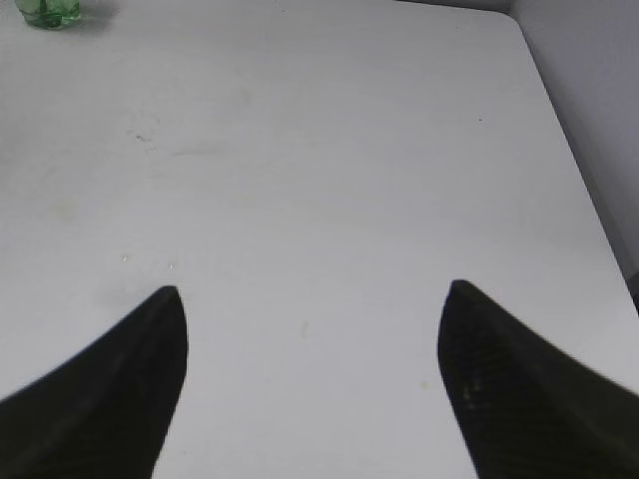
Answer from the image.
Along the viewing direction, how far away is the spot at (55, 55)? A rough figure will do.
49 cm.

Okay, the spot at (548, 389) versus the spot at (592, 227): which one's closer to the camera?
The spot at (548, 389).

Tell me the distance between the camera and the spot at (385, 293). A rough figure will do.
36 cm.

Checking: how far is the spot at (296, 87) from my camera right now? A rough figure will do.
50 cm.

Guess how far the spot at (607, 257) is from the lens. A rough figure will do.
40 cm.

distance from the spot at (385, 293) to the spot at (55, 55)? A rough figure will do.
40 cm.

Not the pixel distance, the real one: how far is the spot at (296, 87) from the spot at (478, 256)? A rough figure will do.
25 cm.

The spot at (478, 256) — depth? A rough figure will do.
39 cm.

